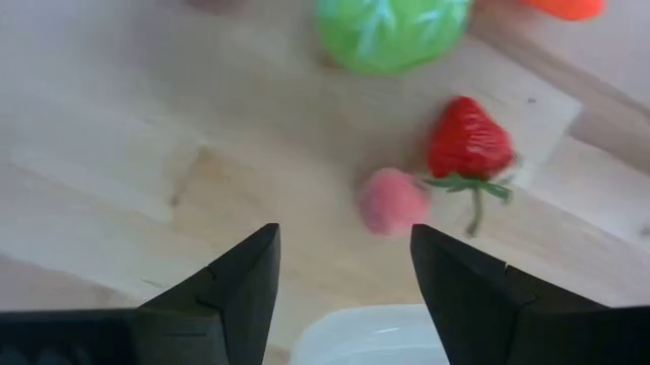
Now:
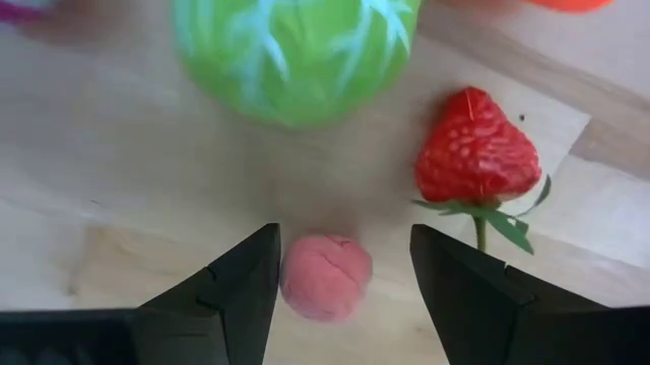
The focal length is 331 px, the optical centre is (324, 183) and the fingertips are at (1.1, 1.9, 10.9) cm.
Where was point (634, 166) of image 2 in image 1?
[614, 148]
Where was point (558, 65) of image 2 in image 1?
[562, 64]
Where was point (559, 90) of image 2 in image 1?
[561, 83]
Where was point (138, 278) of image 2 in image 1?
[230, 198]
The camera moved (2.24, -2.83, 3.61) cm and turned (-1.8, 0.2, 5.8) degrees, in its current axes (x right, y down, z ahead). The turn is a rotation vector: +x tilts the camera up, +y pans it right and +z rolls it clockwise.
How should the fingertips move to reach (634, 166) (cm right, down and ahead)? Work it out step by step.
Same point in image 1: (614, 148)
Lens distortion: small
Without the rotation = (614, 148) rotated by (1.8, -0.2, -5.8) degrees = (608, 108)
Parallax in y = 108 - 166 = -58 px
Pixels from centre = 108 - 183 = -75 px
Depth = (focal length * move down - pixels from centre * move ahead) / parallax = (331 * (-2.83) - (-75) * 3.61) / (-58) = (-936.73 - (-270.75)) / (-58) = -665.98 / (-58) = 11.5 cm
Right of the camera = (x - centre x) * depth / focal length = (634 - 324) * 11.5 / 331 = 10.8 cm
Down from the camera = (y - centre y) * depth / focal length = (166 - 183) * 11.5 / 331 = -0.6 cm
From the fingertips = (right, down, depth) - fingertips = (10.8, -0.6, 11.5) - (1.1, 1.9, 10.9) = (9.7, -2.5, 0.6) cm
Would closing now pinch that exact spot? no
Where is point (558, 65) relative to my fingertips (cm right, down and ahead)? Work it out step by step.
Same point in image 1: (562, 64)
Lens distortion: small
Without the rotation = (562, 64) rotated by (1.8, -0.2, -5.8) degrees = (549, 29)
Parallax in y = 29 - 65 = -36 px
Pixels from centre = 29 - 183 = -154 px
Depth = (focal length * move down - pixels from centre * move ahead) / parallax = (331 * (-2.83) - (-154) * 3.61) / (-36) = (-936.73 - (-555.94)) / (-36) = -380.79 / (-36) = 10.6 cm
Right of the camera ≈ 7.6 cm
Down from the camera ≈ -3.9 cm
From the fingertips = (right, down, depth) - fingertips = (7.6, -3.9, 10.6) - (1.1, 1.9, 10.9) = (6.5, -5.8, -0.3) cm
Would closing now pinch that exact spot? no
